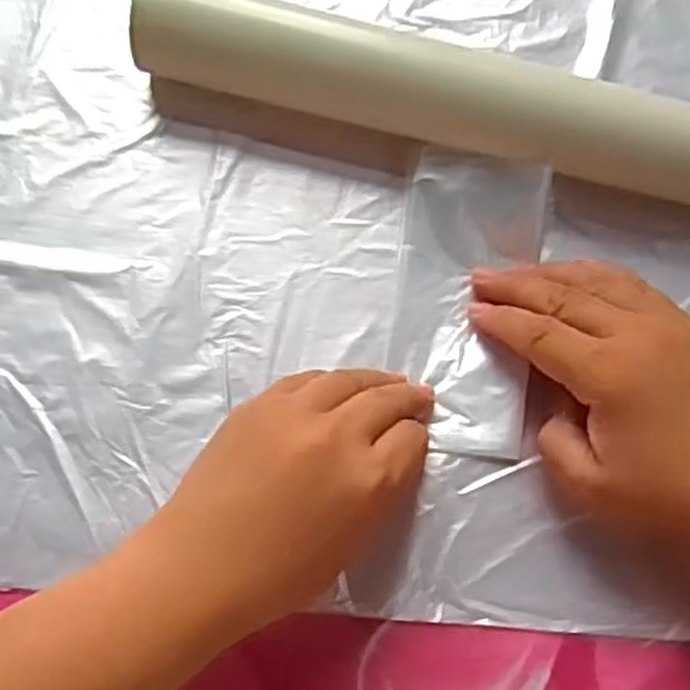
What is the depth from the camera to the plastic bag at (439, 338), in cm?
34.9
